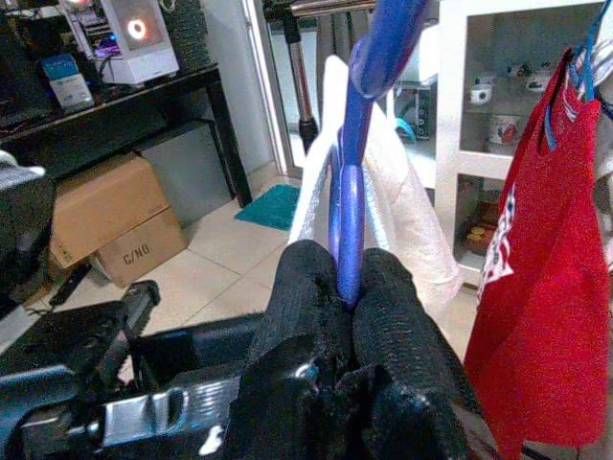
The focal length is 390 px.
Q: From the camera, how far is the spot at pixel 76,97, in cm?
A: 132 cm
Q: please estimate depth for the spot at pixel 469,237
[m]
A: 1.17 m
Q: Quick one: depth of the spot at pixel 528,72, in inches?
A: 35 in
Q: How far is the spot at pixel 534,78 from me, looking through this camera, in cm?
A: 88 cm
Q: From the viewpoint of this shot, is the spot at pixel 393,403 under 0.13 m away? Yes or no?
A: yes
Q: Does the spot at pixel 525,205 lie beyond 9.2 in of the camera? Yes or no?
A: yes
